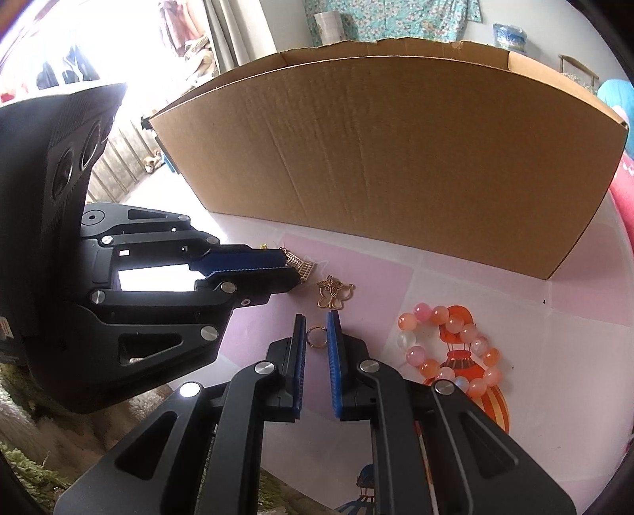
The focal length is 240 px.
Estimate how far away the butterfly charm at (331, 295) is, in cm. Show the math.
True size ~ 2.1 cm
Edges: (327, 308), (338, 279)
Size in pixels = sqrt((338 - 327)**2 + (308 - 279)**2) = 31 px
Distance = focal length * true size / size in pixels = 240 * 2.1 / 31 = 16.3 cm
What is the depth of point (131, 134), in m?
1.50
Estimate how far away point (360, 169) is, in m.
0.12
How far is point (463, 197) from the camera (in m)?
0.11
